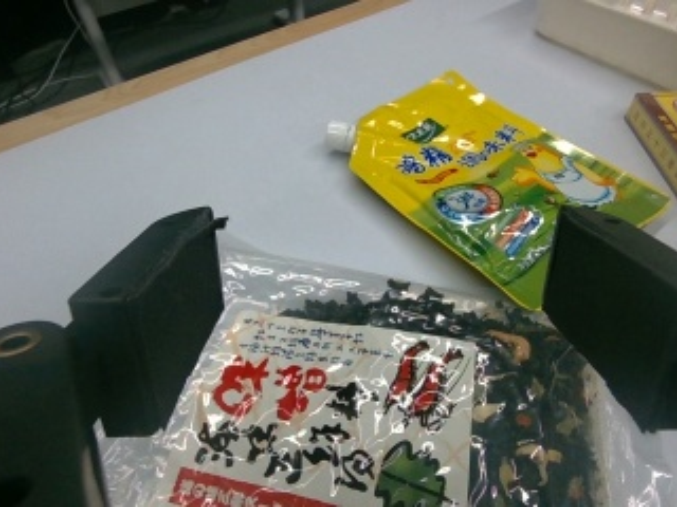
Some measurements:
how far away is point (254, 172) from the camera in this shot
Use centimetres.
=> 33
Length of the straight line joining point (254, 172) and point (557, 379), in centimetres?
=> 24
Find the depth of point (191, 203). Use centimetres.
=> 32
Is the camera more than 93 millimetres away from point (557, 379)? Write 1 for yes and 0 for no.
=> 1
